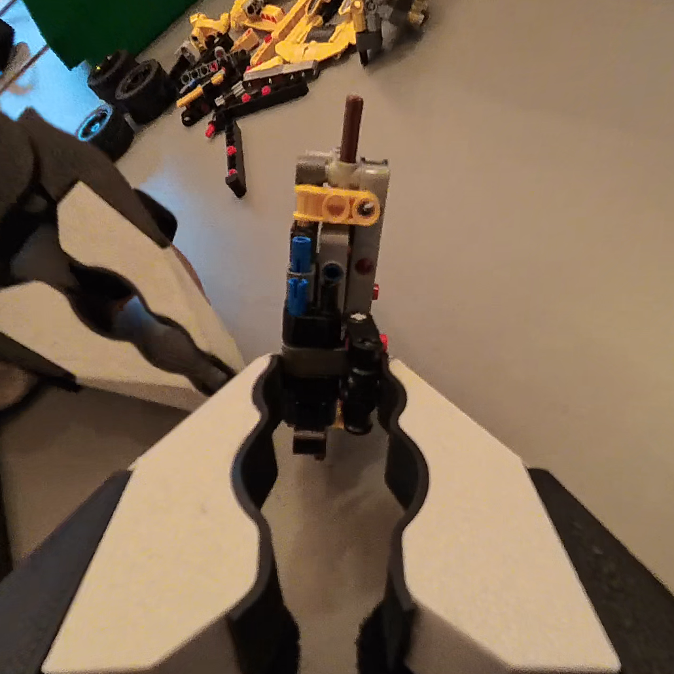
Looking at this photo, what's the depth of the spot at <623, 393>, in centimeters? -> 16.7
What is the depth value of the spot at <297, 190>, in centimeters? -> 14.2
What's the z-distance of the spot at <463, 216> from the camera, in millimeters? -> 241
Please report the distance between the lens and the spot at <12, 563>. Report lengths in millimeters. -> 247
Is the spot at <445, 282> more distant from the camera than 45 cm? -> no
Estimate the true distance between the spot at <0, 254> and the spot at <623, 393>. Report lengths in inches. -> 9.2
